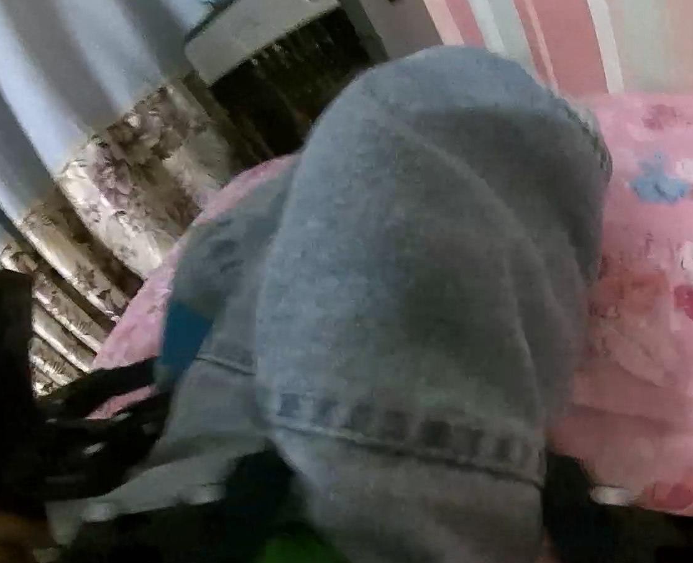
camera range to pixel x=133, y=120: 66.0 cm
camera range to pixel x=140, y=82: 65.7 cm
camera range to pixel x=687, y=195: 15.4 cm
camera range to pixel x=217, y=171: 81.3 cm
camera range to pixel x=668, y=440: 9.2 cm
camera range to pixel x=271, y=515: 7.4 cm
